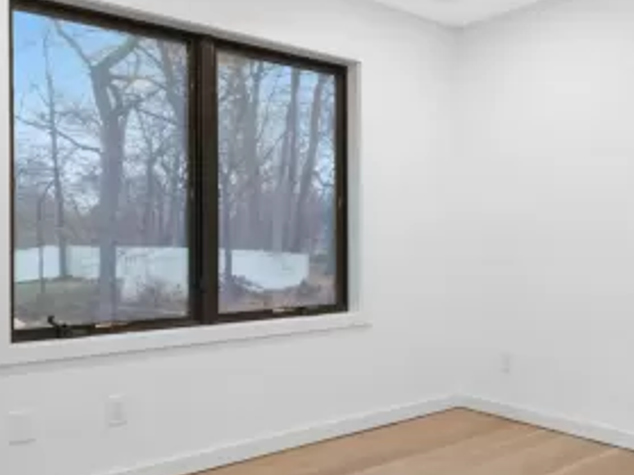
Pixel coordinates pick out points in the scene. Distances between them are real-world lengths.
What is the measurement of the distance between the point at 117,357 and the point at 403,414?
177 centimetres

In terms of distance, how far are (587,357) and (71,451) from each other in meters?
2.60

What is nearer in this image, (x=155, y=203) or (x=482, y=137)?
(x=155, y=203)

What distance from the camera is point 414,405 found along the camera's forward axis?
14.6 feet

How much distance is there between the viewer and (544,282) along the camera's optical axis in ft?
13.5

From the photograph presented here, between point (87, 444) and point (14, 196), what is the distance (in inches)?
43.7

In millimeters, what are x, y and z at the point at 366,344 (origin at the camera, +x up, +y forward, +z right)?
(-632, 4291, 329)

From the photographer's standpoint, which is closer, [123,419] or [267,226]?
[123,419]

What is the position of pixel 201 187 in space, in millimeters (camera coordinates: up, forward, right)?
(258, 3877, -549)

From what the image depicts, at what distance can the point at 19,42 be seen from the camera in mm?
3442

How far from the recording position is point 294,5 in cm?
402

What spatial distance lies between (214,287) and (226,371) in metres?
0.43

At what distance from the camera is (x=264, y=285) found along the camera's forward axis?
4.15 metres

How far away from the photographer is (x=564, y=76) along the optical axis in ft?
13.1

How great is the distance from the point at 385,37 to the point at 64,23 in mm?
1781

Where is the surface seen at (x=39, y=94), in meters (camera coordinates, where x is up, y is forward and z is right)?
(0.64, 3.50, -1.18)

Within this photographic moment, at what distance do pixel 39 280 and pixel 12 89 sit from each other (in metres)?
0.83

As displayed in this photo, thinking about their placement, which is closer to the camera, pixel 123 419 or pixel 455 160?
pixel 123 419

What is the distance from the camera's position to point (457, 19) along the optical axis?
4.54m

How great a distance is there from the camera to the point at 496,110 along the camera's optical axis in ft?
14.5

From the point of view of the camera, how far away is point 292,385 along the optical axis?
13.1ft
